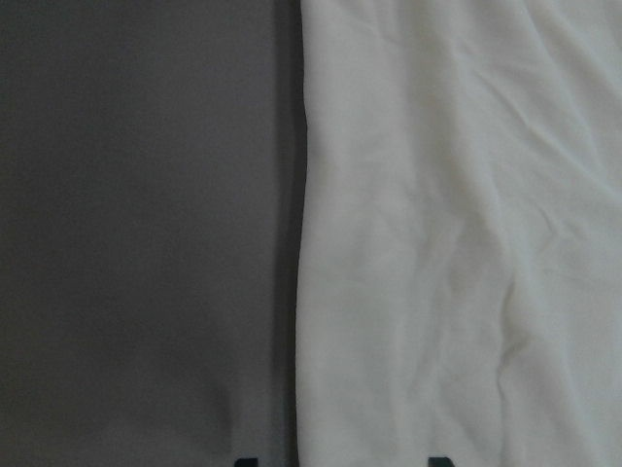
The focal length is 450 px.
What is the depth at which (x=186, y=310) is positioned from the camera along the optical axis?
0.162 meters

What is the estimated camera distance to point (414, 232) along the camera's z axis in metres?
0.177

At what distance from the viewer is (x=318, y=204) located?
170 mm

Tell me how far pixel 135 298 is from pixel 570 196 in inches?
7.20

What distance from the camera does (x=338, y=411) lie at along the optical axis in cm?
16.2

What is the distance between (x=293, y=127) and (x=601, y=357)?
166mm

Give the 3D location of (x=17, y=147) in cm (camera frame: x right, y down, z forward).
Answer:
(-9.9, -3.0, 15.2)

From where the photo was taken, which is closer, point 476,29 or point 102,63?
point 102,63

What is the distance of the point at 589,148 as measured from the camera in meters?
0.204

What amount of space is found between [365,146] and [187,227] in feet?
0.247

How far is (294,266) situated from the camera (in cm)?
17.4

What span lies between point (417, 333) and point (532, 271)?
0.187ft

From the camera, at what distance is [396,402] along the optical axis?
167 millimetres

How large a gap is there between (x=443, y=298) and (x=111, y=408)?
12.6cm

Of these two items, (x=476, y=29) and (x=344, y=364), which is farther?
(x=476, y=29)

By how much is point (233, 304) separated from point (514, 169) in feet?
0.420

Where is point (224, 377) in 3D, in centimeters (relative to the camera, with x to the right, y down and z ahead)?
(-3.2, 5.1, 16.4)

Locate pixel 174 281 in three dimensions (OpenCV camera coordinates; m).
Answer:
(-0.049, 0.016, 0.162)

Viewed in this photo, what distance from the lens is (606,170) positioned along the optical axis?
206mm

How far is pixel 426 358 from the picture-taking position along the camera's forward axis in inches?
6.77

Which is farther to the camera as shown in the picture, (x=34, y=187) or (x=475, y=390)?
(x=475, y=390)
